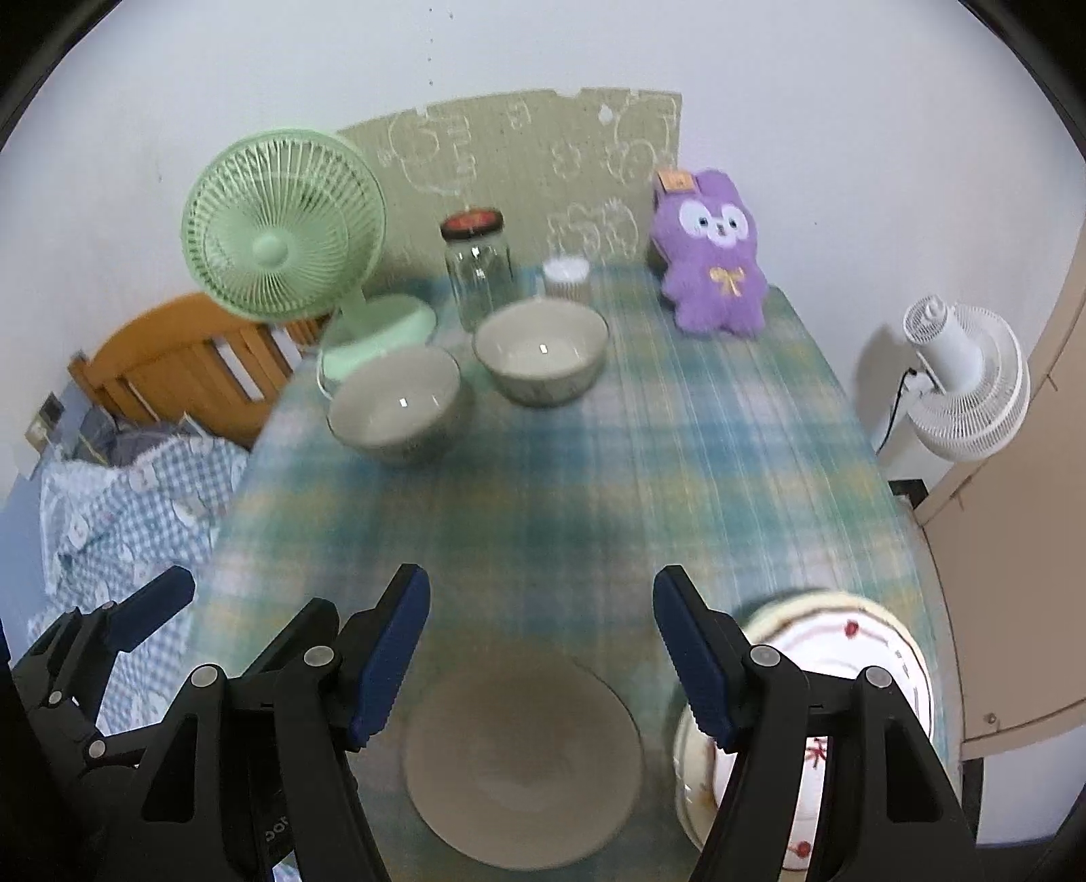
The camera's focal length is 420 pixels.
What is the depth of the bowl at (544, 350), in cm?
38.8
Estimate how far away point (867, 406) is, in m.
0.743
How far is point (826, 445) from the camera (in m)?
0.357
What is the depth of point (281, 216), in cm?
26.7
